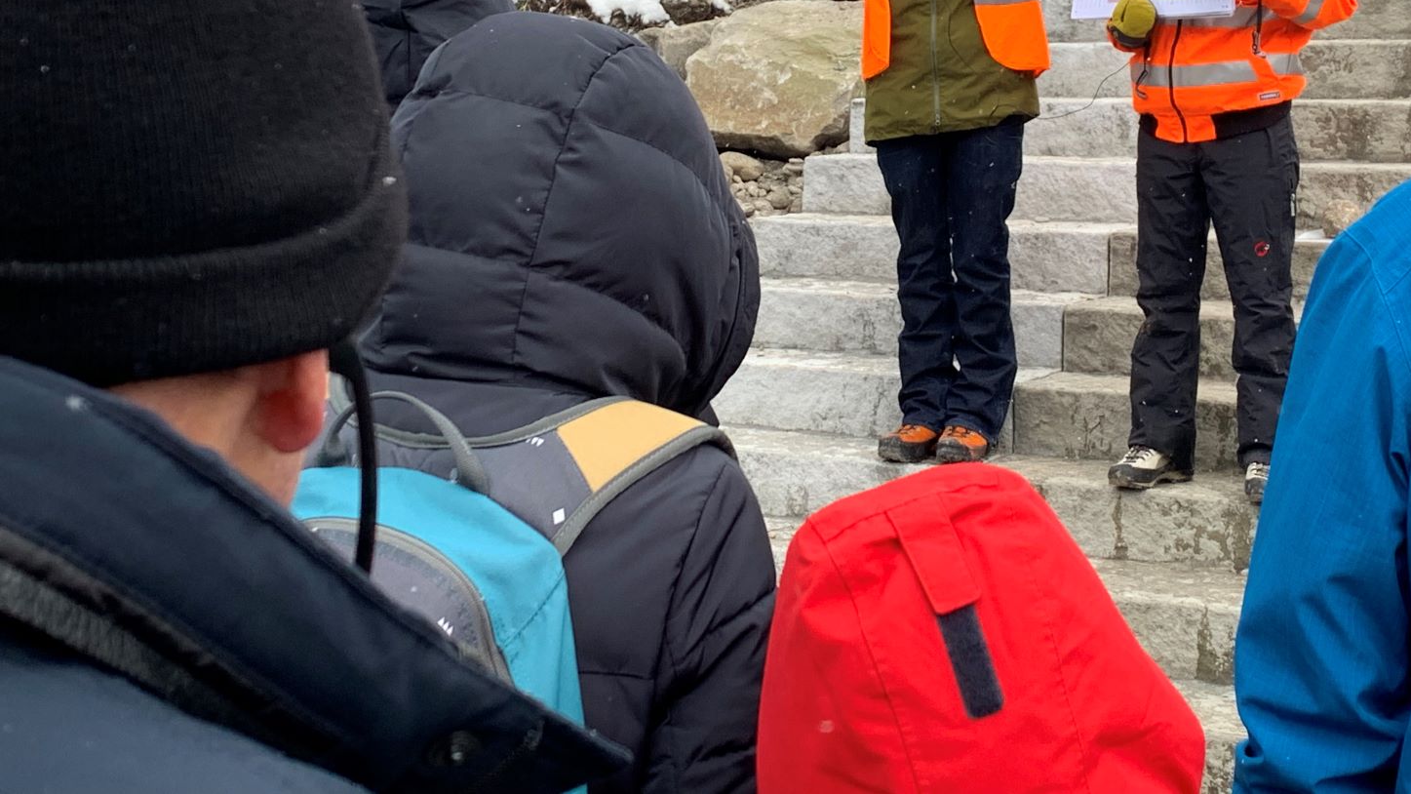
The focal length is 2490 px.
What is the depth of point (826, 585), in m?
2.40
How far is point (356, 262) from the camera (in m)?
1.90
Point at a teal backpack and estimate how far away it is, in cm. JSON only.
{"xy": [489, 535], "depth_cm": 228.4}
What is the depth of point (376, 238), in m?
1.92
